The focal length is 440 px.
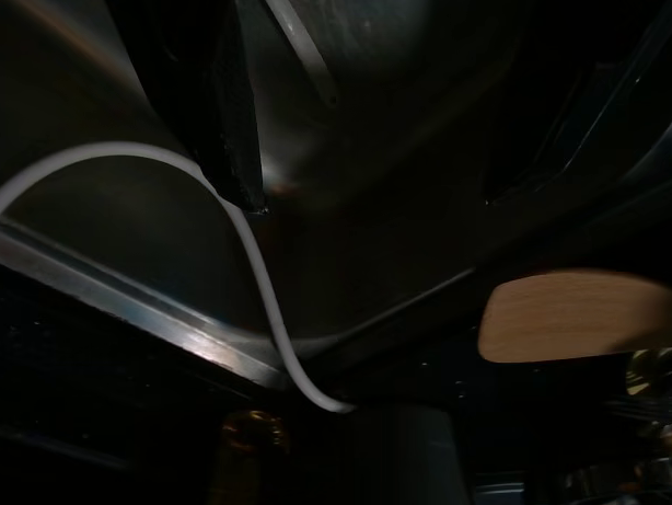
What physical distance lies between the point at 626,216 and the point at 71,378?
1.319 ft

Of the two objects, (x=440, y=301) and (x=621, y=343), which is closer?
(x=621, y=343)

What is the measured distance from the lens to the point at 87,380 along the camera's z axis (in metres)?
0.34

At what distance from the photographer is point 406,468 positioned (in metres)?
0.33

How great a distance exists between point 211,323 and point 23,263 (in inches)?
5.06

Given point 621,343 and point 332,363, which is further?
point 332,363

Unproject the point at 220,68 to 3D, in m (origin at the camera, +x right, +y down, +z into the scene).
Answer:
(-0.018, -0.029, 0.069)

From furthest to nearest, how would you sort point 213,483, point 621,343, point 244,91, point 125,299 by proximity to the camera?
point 213,483
point 125,299
point 621,343
point 244,91

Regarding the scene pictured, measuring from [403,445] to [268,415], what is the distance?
126 mm

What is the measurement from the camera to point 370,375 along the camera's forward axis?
1.144ft

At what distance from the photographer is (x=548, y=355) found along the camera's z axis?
249 mm

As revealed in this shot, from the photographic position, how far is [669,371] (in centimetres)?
26.6

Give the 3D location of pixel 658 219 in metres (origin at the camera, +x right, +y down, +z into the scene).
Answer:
(0.182, -0.019, 0.243)

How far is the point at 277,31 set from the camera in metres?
0.37

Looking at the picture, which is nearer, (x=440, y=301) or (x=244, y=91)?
(x=244, y=91)

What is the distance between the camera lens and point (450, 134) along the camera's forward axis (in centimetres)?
39.0

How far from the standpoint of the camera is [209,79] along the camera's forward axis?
2.68 inches

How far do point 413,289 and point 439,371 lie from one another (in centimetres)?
6.8

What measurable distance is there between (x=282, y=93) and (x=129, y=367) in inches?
10.72

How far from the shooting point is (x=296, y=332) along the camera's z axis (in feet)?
1.22

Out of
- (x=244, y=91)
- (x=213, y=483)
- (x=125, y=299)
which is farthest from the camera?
(x=213, y=483)

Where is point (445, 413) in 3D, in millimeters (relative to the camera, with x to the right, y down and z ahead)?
(94, 138, 368)

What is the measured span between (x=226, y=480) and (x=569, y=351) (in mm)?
292
